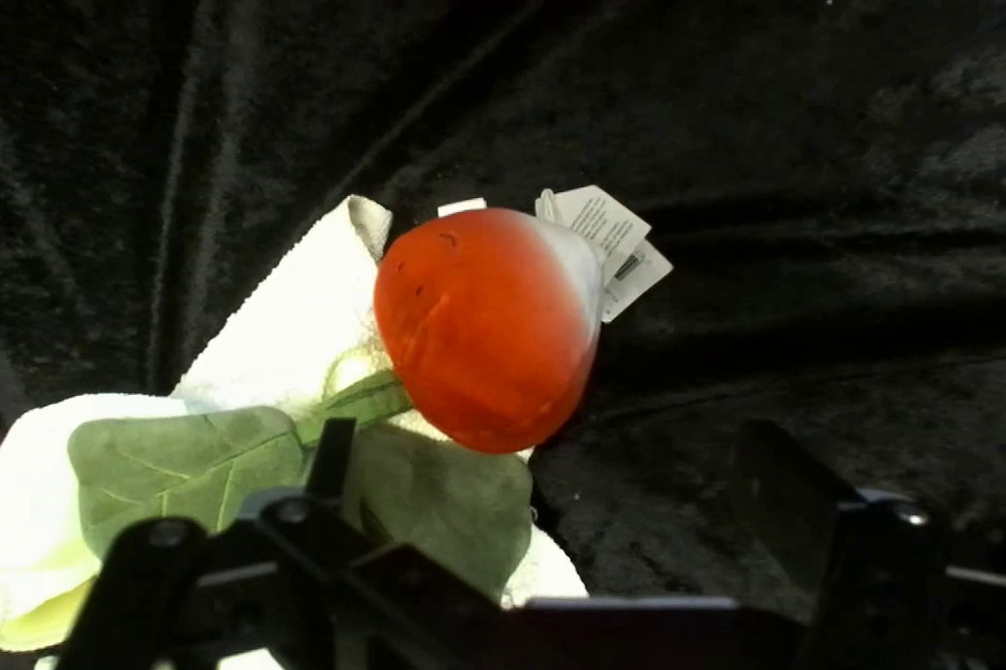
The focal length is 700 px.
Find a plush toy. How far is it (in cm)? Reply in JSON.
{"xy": [487, 283], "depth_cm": 19.9}
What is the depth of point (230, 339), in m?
0.287
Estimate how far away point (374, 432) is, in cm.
24.3
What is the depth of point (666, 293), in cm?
26.6
